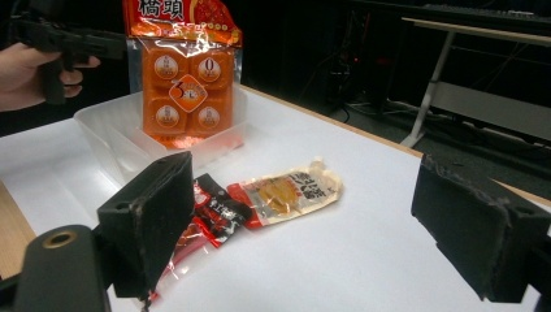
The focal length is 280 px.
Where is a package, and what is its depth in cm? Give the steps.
Location: (185, 83)
Edge pixels: (130, 74), (239, 74)
Size in pixels = 239 - 130 = 109 px
Actual size ≈ 17.8 cm
Depth = focal length · actual size / size in pixels = 280 · 17.8 / 109 = 45.7 cm
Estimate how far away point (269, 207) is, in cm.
36.9
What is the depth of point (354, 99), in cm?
225.1
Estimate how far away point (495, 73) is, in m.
1.54
